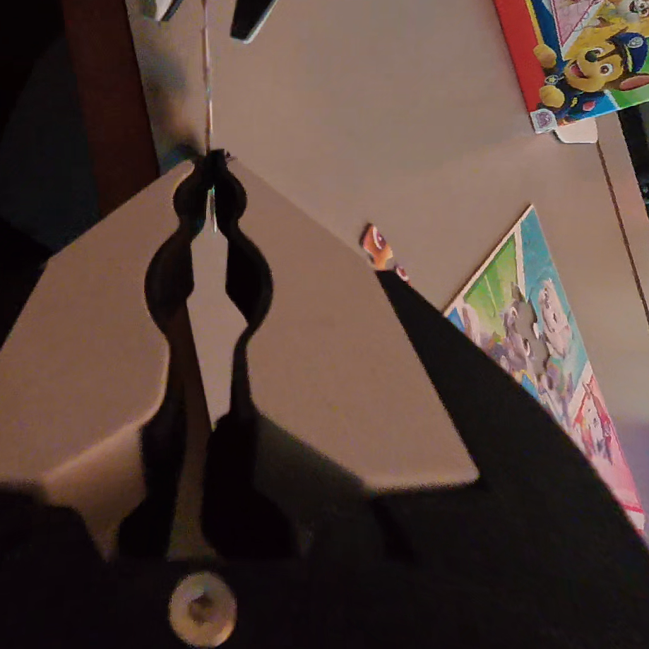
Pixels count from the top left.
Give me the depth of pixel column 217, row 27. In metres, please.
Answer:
0.17 metres
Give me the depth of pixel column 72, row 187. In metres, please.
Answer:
0.21 metres
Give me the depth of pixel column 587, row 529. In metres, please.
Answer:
0.07 metres
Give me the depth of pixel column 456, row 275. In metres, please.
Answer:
0.30 metres
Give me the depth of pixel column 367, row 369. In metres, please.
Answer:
0.08 metres
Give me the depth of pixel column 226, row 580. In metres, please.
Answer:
0.06 metres
